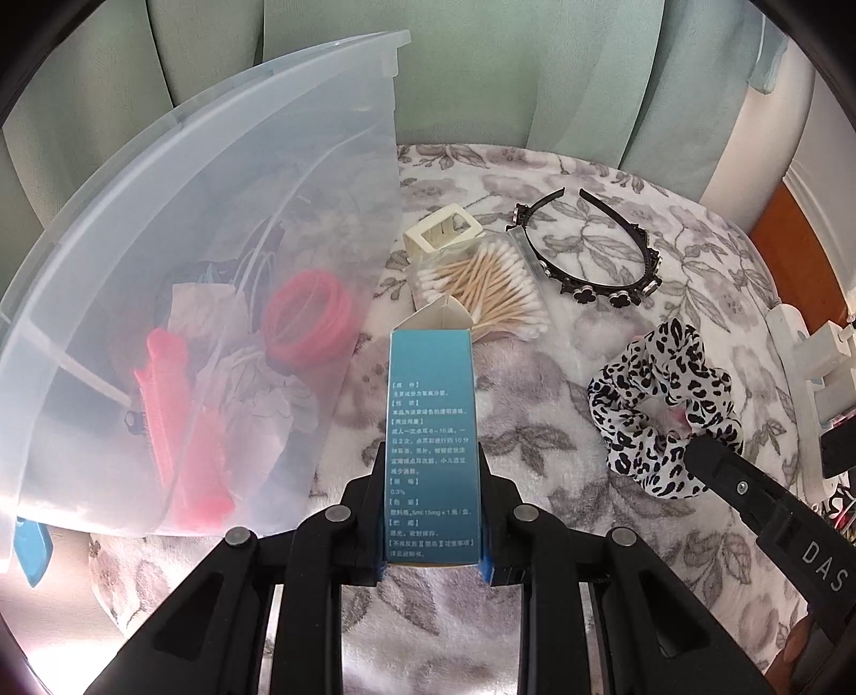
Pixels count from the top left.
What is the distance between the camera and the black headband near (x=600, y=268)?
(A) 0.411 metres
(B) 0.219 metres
(B)
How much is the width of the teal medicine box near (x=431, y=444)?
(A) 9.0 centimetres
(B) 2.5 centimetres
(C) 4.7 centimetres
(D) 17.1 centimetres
(B)
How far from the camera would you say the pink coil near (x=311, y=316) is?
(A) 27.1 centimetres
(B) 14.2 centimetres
(B)
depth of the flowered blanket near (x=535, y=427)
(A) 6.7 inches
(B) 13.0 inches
(A)
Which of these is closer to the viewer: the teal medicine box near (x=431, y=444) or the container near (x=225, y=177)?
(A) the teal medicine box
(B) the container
(B)
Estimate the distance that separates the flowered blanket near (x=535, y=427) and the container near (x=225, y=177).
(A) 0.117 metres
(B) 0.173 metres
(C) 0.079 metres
(B)
